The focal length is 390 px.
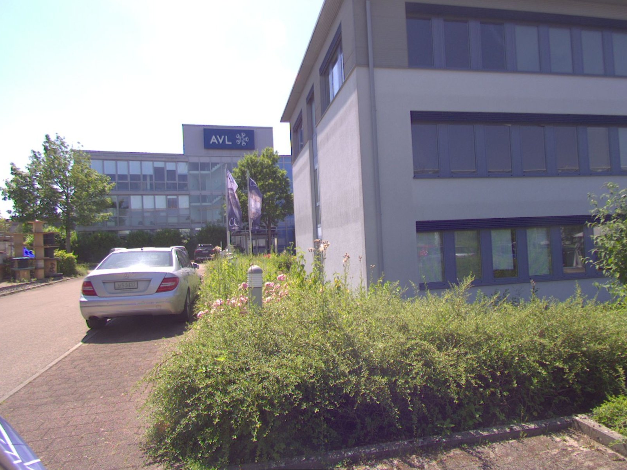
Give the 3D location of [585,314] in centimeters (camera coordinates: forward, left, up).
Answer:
(1107, -766, -218)

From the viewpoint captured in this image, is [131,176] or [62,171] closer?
[62,171]

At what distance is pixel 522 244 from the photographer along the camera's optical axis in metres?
12.3

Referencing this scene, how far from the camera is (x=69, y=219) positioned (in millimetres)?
31856

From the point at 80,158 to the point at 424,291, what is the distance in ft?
108

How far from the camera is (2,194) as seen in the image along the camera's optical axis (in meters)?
29.4

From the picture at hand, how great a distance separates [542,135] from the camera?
1256 cm

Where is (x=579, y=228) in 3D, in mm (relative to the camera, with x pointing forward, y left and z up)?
(12923, -8752, 204)

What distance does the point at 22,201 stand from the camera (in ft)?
94.6

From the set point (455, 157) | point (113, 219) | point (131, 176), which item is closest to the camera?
point (455, 157)

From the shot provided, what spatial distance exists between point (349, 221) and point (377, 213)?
1.54 m

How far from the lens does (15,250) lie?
61.8ft

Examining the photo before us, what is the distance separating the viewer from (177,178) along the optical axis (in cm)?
4282

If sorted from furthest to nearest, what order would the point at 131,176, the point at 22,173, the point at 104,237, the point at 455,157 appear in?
the point at 131,176 → the point at 104,237 → the point at 22,173 → the point at 455,157

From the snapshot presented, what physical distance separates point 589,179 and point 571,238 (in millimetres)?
1959

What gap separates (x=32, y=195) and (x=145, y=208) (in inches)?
516

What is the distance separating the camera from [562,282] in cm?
1232

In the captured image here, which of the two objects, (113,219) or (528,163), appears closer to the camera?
(528,163)

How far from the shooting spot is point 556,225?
1255 cm

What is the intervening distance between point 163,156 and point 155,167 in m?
1.48

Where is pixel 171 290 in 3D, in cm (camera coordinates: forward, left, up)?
(665, 242, -92)

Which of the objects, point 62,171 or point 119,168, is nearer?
point 62,171

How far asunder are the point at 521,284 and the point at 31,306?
46.3ft
